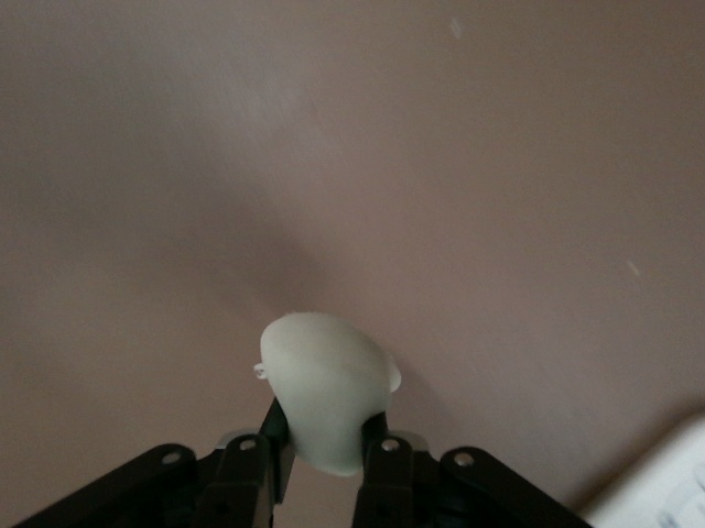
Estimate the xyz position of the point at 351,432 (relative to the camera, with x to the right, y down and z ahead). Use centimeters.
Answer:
(-0.1, 5.1, 13.3)

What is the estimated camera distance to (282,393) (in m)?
0.14

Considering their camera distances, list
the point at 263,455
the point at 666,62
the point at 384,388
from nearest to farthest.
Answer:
1. the point at 263,455
2. the point at 384,388
3. the point at 666,62

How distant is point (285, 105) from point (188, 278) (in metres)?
0.11

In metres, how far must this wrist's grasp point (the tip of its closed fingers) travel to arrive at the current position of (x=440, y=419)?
0.10

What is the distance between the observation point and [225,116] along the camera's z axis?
0.775 ft

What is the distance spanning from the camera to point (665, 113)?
230mm

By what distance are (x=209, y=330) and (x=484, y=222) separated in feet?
0.54

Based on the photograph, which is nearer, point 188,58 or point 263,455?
point 263,455

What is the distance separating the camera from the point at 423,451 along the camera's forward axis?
0.412ft

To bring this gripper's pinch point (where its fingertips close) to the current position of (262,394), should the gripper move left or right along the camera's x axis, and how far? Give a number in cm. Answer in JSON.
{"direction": "left", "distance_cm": 4.3}

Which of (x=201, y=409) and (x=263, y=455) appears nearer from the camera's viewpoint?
(x=263, y=455)

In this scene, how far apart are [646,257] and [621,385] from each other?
7.3 centimetres

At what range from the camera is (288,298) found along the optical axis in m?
0.24

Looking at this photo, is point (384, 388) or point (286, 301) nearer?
point (384, 388)

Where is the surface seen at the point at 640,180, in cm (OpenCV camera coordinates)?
(15.6, -4.8, 23.2)

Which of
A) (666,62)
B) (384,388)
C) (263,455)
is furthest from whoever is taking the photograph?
(666,62)

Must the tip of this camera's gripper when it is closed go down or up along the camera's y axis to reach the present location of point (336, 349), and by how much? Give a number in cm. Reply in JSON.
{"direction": "up", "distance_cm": 3.6}

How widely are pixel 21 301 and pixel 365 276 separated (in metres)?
0.20

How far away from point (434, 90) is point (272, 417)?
187 millimetres

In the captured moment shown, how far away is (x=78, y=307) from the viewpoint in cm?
24.4

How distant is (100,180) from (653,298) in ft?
1.04

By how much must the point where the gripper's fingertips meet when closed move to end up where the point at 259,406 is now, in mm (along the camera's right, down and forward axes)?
(-45, 17, 80)

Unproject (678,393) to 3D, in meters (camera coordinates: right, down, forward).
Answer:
(0.180, 0.070, 0.237)

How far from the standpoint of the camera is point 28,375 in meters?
0.25

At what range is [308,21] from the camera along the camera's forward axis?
0.23m

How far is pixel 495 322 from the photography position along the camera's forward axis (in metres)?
0.24
